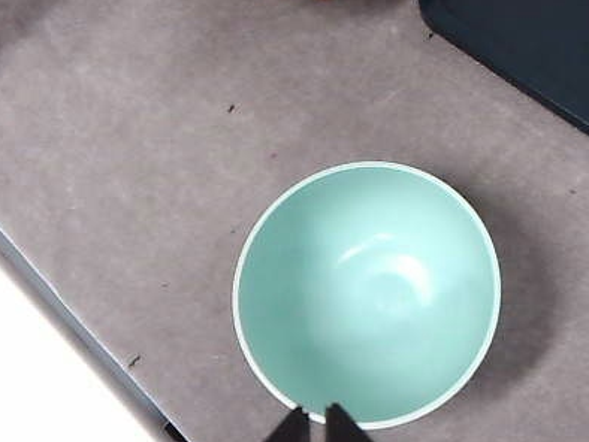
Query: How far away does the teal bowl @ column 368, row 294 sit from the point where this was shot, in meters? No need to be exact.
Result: 0.34 m
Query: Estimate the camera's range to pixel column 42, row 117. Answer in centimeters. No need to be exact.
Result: 45 cm
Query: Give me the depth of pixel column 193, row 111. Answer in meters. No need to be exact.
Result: 0.42 m
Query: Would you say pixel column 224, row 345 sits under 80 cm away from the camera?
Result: yes
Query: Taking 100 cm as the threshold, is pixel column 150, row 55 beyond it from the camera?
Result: no
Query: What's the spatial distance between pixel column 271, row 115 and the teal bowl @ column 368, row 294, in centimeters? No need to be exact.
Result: 13 cm
